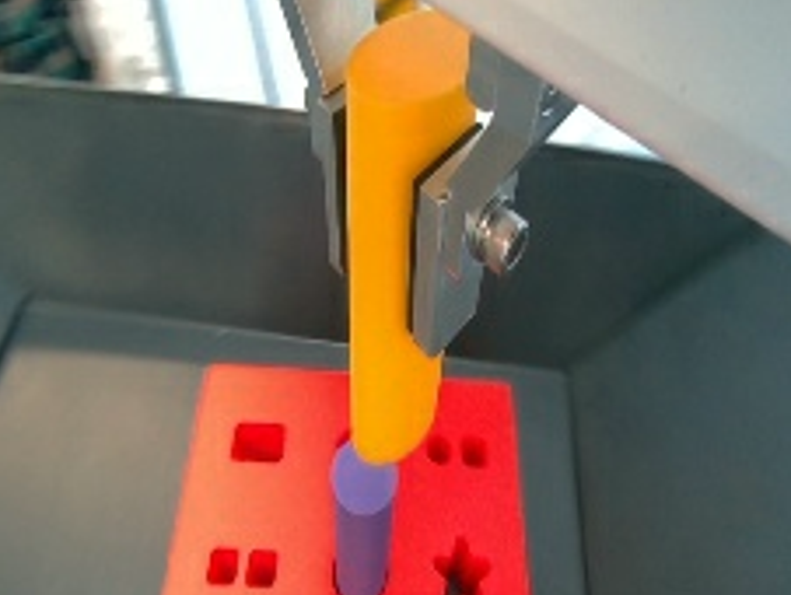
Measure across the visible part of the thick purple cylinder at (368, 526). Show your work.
True span ≈ 2.6 cm
Opposite edges: (336, 523), (388, 528)
Span in pixels = √((388 - 336)² + (528 - 523)²) = 52 px
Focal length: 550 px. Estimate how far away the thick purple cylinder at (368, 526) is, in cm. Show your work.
Depth = focal length · true span / span in pixels = 550 · 2.6 / 52 = 27.5 cm
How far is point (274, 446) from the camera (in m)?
0.412
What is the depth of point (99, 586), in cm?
39.0
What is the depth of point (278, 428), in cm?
39.9
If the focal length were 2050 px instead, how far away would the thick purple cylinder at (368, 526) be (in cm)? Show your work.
Depth = focal length · true span / span in pixels = 2050 · 2.6 / 52 = 102.5 cm
